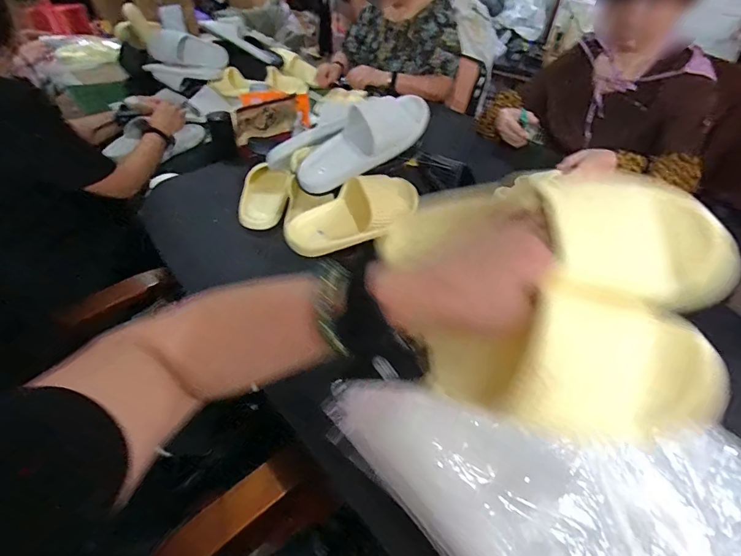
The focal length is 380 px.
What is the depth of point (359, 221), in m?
0.66
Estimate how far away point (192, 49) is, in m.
1.35
